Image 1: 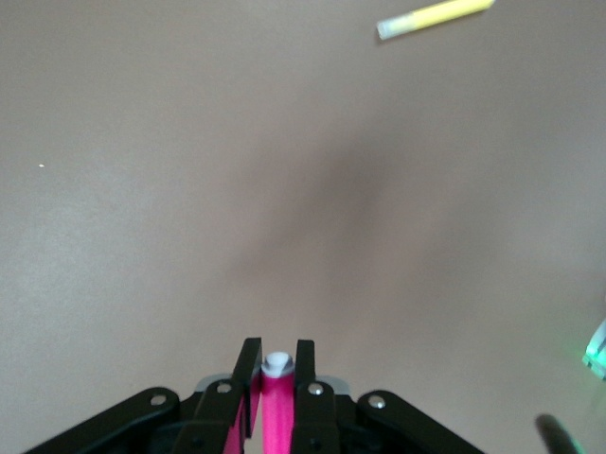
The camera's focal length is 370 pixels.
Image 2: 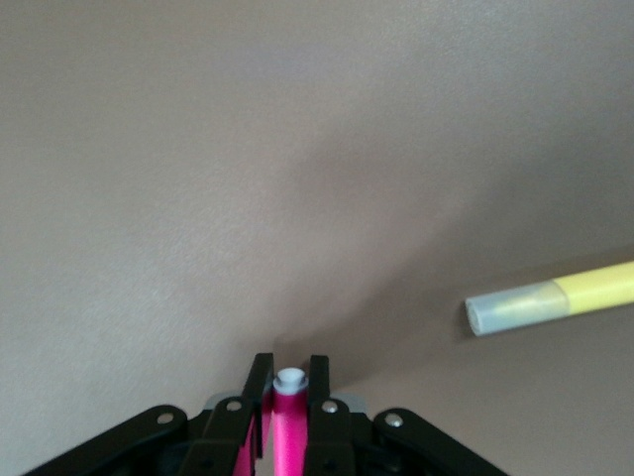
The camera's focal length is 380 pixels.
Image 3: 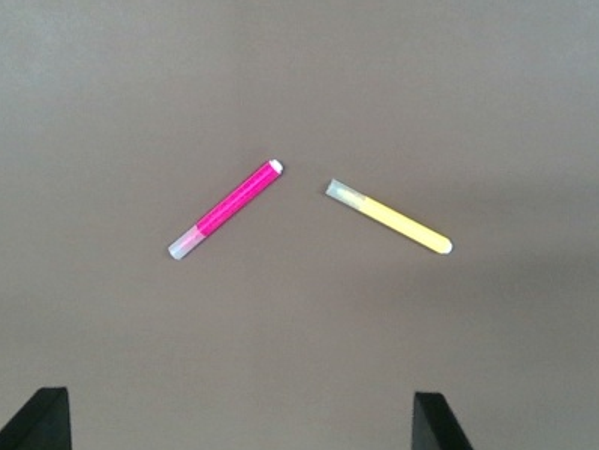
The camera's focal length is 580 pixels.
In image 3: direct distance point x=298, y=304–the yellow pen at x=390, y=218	0.124 metres
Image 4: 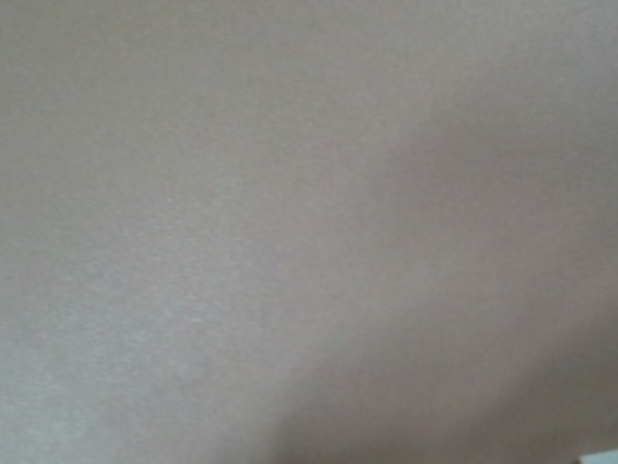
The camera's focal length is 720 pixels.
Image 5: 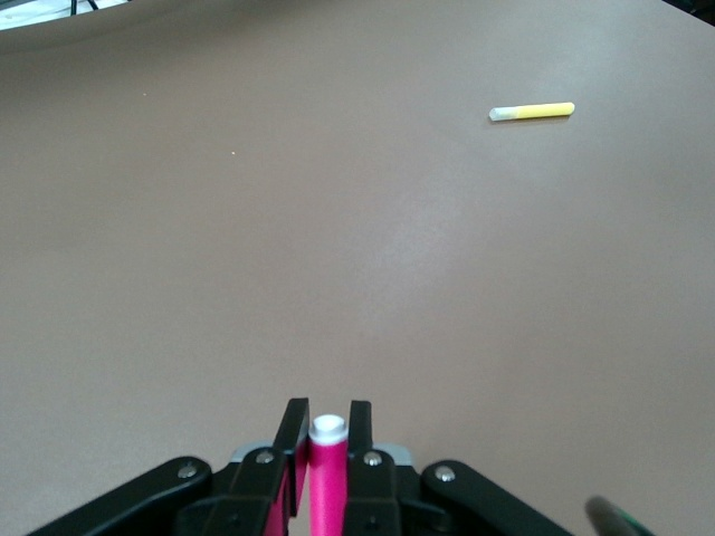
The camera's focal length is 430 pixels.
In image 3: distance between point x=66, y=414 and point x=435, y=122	0.461 metres
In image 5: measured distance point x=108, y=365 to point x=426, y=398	0.237 metres
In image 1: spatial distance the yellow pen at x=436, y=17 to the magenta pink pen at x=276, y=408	0.391 metres
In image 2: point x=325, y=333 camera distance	0.166 metres
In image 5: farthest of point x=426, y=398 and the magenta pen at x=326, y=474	point x=426, y=398
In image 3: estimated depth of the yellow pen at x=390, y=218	0.555 metres
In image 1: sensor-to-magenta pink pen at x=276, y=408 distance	0.140 metres
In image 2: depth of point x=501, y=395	0.166 metres
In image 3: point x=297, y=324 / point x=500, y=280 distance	0.206 metres
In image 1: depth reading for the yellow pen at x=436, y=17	0.368 metres
